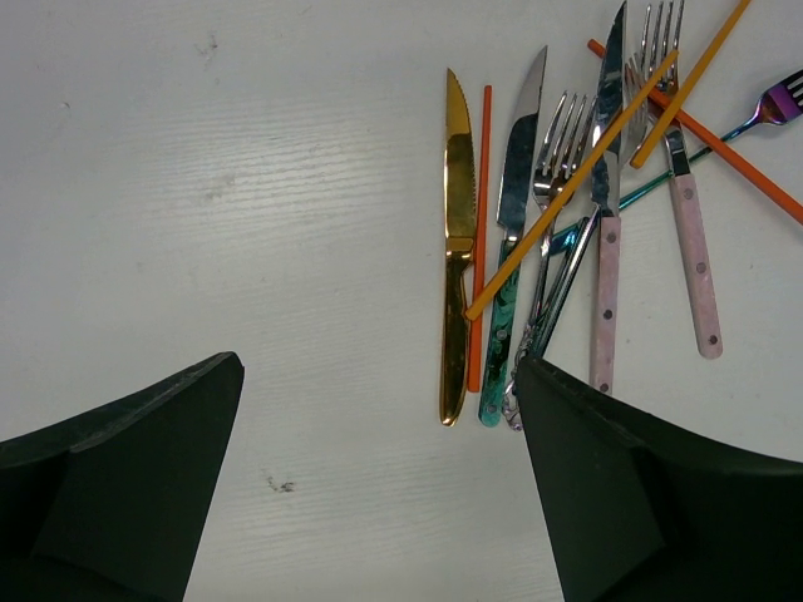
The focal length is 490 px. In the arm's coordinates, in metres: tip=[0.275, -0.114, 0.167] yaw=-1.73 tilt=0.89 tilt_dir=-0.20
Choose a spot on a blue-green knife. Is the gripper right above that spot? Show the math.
Blue-green knife: at (517, 172)
Spot straight below the gripper: (374, 336)
Offset right in the picture ≈ 0.086 m
Offset up in the picture ≈ 0.101 m
Picture right, in the arm's axes = (cos(yaw), sin(yaw)) = (cos(-1.73), sin(-1.73)) = (-0.159, -0.987)
Picture up, in the arm's axes = (-sin(yaw), cos(yaw)) = (0.987, -0.159)
Move = offset right × picture right + offset up × picture up = 0.086 × (-0.159, -0.987) + 0.101 × (0.987, -0.159) = (0.086, -0.101) m
Goal = tip + move = (0.275, -0.114) + (0.086, -0.101) = (0.361, -0.215) m
Length of the move = √(0.086² + (-0.101)²) = 0.133 m
Lined up (within 0.02 m)? 0.133 ≥ 0.02, so no
